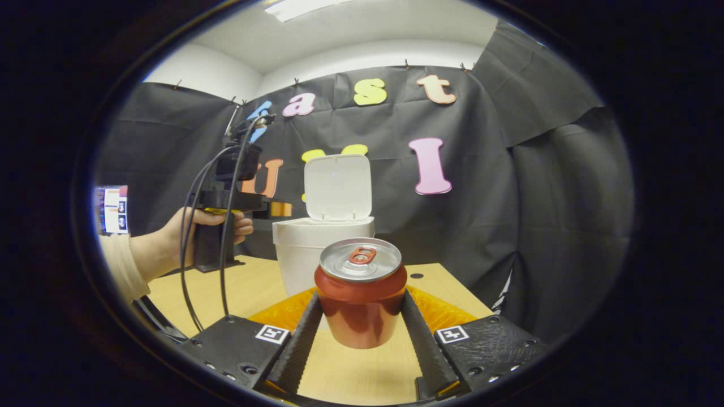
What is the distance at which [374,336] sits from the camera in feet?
0.359

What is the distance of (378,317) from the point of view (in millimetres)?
103

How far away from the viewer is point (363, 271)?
0.364 ft

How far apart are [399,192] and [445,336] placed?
2.498 feet

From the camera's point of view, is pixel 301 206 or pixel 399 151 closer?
pixel 399 151

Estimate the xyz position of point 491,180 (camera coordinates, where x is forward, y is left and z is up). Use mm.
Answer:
(690, -605, 162)

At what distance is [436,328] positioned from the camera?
7.0cm

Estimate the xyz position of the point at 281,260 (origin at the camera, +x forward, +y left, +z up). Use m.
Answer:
(0.330, 0.169, -0.118)

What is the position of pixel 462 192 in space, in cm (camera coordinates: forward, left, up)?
(73.4, -44.9, 9.1)

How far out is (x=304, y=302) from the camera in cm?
10.8

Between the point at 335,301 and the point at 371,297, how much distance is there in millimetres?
23

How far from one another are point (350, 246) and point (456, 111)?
96.7cm

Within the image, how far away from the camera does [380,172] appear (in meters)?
0.818

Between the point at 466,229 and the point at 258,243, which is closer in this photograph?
the point at 466,229

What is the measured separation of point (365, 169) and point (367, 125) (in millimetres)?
525

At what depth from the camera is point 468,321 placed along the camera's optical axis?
0.071 meters

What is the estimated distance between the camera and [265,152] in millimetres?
941

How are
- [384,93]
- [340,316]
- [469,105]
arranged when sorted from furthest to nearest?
[384,93] > [469,105] > [340,316]

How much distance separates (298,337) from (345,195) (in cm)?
45.0

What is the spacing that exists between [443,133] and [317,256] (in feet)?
2.665

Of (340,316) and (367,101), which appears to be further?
(367,101)

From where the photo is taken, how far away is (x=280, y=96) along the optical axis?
948 mm

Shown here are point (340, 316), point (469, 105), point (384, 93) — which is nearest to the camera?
point (340, 316)
